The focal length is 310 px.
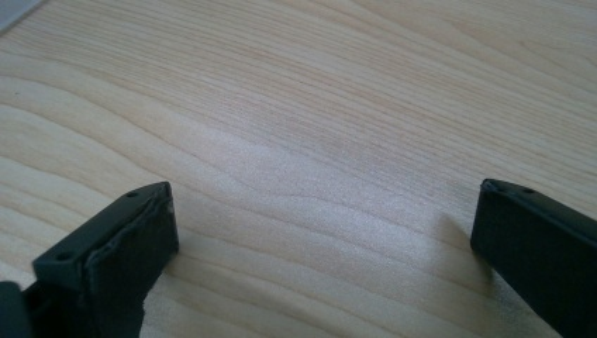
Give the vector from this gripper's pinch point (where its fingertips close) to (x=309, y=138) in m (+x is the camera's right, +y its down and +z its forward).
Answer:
(-0.005, -0.018, 0.002)

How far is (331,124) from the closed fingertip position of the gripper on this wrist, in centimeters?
2.4

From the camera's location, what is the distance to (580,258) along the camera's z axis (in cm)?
5.7

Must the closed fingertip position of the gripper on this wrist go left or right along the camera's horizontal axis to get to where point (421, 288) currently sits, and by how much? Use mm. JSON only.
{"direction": "right", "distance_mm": 28}

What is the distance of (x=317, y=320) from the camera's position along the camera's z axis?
3.43 inches

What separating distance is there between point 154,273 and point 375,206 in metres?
0.07

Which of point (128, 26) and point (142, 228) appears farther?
point (128, 26)

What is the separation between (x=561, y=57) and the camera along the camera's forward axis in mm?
132

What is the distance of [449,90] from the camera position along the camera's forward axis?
0.12m

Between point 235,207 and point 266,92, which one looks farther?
point 266,92

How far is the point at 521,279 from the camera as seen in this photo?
0.229ft

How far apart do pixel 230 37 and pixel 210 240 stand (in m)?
0.09

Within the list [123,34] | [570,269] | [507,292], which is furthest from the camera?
[123,34]

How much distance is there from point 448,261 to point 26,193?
0.467 feet

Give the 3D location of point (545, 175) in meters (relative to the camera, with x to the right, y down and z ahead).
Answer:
(0.087, 0.002, 0.107)

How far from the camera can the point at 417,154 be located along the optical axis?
0.11m

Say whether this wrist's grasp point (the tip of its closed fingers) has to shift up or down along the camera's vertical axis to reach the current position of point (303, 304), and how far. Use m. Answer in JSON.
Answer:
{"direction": "down", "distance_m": 0.033}

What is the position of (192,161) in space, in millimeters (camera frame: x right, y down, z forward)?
(-38, -3, 110)

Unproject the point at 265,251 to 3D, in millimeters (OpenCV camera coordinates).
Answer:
(-10, 26, 96)

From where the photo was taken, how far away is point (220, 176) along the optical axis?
0.11m

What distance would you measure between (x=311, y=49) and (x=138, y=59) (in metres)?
0.08

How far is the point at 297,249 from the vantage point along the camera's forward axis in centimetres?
9.6

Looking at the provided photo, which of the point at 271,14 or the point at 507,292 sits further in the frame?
the point at 271,14

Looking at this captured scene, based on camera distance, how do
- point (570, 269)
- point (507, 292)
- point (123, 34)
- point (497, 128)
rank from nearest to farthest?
point (570, 269) → point (507, 292) → point (497, 128) → point (123, 34)

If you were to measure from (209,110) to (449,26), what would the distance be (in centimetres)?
11.6

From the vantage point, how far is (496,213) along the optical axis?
0.07m

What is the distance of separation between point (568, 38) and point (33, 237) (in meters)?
0.23
